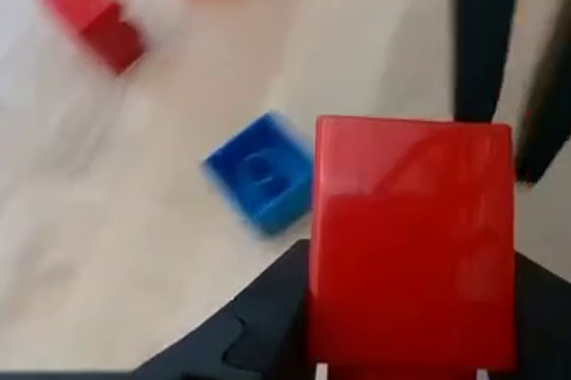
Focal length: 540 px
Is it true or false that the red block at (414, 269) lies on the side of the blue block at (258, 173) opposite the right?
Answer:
false
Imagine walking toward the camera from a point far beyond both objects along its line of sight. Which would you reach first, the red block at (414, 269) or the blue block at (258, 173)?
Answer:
the blue block
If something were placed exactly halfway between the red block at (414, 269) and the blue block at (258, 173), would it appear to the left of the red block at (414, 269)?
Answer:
yes
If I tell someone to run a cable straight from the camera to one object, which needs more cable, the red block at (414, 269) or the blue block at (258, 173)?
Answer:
the blue block
